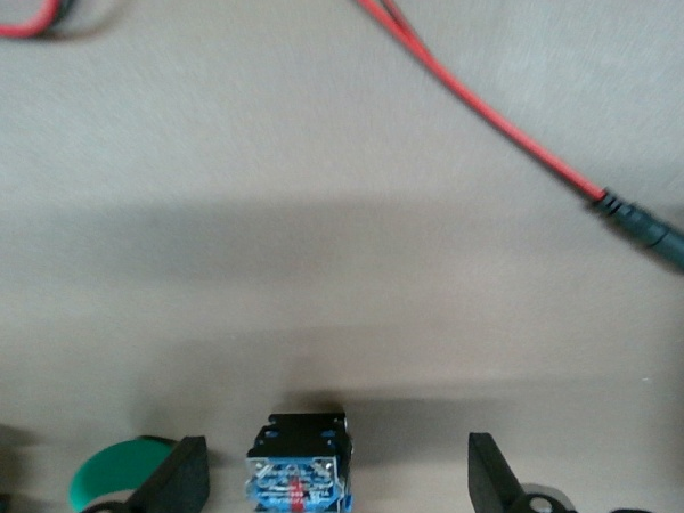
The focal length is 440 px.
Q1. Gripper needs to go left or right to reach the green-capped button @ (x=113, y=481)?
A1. Left

